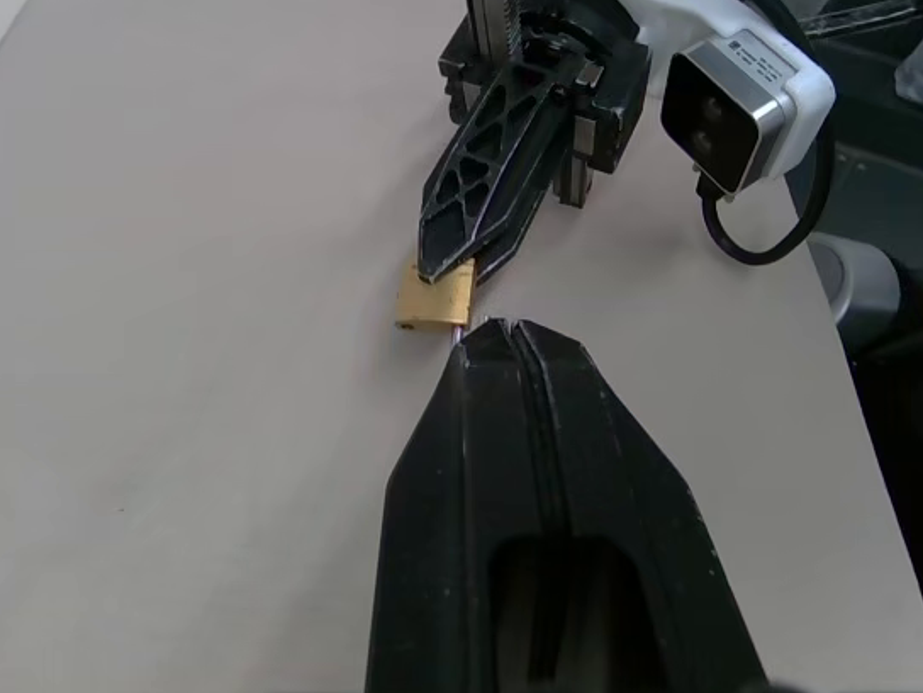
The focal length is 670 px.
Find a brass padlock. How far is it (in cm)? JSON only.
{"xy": [433, 299], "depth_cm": 20.3}
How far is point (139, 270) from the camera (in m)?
0.26
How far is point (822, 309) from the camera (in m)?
0.25
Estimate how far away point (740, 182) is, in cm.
19.6
